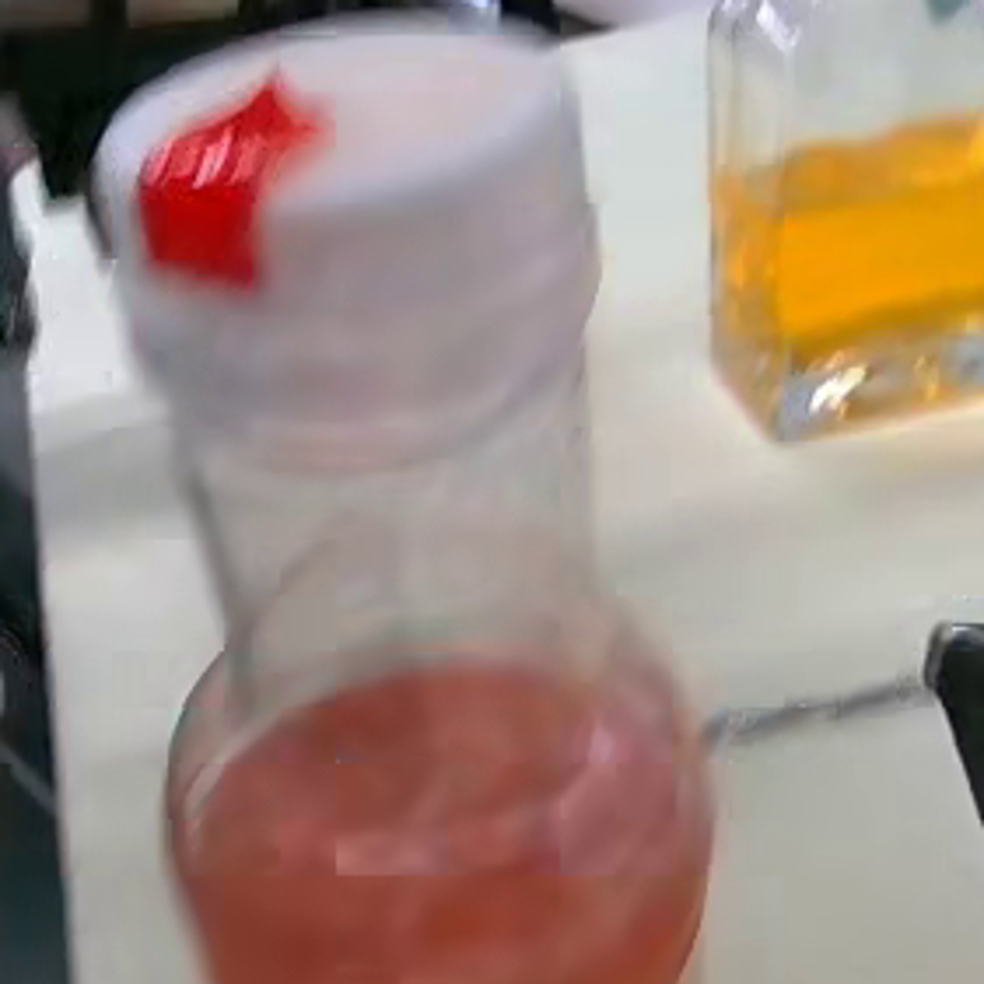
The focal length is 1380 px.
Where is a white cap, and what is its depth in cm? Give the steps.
Position in the image: (411, 281)
Endpoints: (120, 300), (583, 189)
Apparent size = √((583 - 120)² + (300 - 189)²) = 476 px
True size ≈ 3.4 cm
Distance from the camera = focal length · true size / apparent size = 1380 · 3.4 / 476 = 9.9 cm
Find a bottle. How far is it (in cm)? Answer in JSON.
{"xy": [908, 96], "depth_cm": 36.1}
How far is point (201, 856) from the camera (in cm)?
13.6
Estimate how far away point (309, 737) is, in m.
0.130
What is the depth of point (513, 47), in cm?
10.1
